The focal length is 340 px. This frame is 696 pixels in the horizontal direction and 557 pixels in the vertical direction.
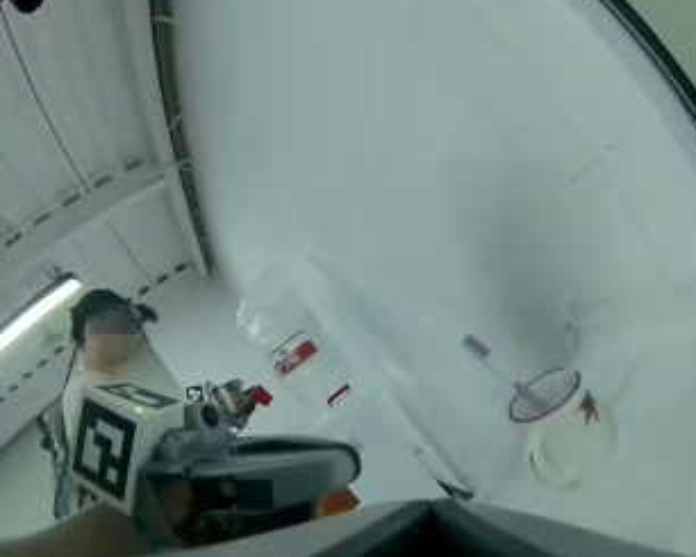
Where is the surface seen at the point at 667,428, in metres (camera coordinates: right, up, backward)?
(0.297, -0.136, -0.216)

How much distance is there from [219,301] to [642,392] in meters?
4.04

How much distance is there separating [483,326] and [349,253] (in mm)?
510

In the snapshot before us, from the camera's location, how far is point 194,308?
12.670 ft

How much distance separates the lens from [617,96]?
1.008 ft

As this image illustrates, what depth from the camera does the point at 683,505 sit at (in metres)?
0.15

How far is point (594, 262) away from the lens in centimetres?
42.4

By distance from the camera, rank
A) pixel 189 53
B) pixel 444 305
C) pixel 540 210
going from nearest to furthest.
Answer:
pixel 540 210
pixel 444 305
pixel 189 53

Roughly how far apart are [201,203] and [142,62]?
1385 millimetres

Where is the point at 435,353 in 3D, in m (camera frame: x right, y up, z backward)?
(0.251, -0.216, -0.954)

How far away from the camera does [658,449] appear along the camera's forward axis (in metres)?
0.21

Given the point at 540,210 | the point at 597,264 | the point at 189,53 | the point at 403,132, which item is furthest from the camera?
the point at 189,53

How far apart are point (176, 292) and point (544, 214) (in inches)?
161.99

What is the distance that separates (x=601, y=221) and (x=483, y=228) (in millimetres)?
220

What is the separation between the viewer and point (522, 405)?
287mm

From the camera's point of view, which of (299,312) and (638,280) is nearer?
(638,280)

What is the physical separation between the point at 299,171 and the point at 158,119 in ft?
4.68

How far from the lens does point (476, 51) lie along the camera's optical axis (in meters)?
0.44

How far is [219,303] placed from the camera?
389.8 centimetres

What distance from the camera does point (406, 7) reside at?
49.6 cm

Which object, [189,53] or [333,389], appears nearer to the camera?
[333,389]

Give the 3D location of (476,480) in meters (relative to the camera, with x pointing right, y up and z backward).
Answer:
(0.512, -0.842, -1.204)

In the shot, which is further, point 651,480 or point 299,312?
point 299,312
